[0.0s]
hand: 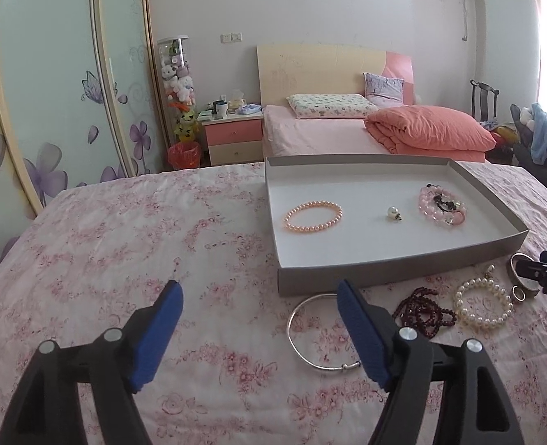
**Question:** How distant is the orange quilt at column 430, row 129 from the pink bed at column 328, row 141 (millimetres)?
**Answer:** 573

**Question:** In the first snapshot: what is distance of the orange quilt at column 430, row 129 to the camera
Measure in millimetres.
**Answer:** 1013

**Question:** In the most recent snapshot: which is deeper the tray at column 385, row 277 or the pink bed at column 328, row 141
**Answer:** pink bed

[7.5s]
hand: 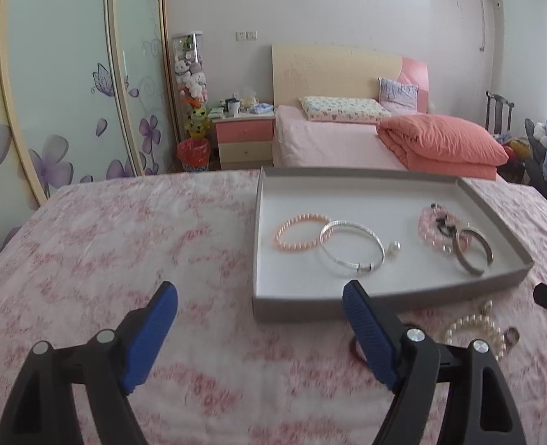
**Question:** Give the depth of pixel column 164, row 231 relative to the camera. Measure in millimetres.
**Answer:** 280

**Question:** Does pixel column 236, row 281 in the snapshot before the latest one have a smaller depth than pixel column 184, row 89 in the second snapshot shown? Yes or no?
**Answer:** yes

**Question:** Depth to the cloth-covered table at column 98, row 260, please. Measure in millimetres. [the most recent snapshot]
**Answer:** 236

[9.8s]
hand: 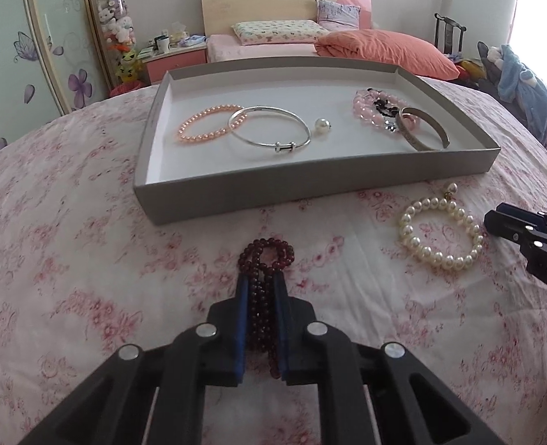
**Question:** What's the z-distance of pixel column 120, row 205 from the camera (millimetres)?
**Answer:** 161

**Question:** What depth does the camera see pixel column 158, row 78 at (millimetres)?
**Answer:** 1478

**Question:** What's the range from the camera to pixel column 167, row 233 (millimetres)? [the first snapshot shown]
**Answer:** 271

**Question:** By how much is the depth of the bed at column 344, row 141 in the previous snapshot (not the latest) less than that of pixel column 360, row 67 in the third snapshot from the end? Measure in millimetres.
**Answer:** 475

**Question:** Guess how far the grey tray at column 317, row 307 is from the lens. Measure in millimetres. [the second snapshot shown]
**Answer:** 173

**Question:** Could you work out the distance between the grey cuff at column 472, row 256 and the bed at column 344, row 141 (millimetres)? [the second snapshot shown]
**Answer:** 1250

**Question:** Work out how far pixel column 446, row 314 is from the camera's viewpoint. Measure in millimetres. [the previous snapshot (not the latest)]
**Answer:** 182

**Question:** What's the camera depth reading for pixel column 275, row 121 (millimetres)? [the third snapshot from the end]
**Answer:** 1628

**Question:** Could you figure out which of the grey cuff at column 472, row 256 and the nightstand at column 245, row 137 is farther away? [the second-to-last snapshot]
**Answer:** nightstand

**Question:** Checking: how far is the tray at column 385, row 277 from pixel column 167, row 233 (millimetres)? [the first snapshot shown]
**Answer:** 231

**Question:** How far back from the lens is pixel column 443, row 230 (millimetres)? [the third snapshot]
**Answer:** 153

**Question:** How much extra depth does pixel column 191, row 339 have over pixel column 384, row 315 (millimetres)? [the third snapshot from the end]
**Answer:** 87

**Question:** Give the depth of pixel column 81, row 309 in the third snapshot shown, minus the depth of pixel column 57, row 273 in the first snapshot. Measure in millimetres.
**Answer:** -102

